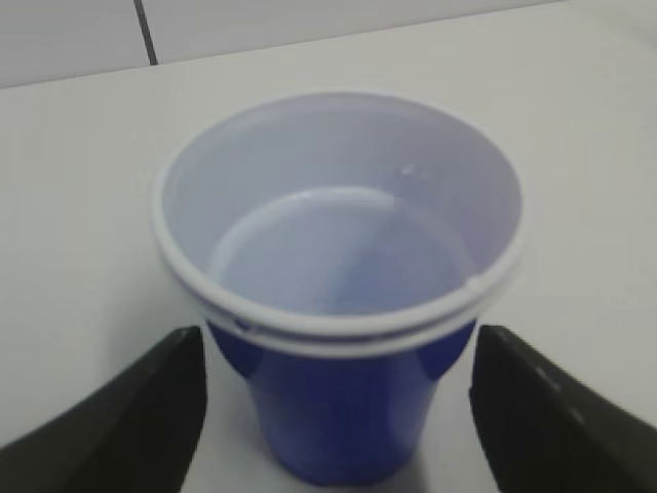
Give the fingertip-relative position of the cup at 363,259, gripper frame. In inches, please. Leave out the unit. Positive means right and down and forward.
[+0.3, -0.6, +1.1]
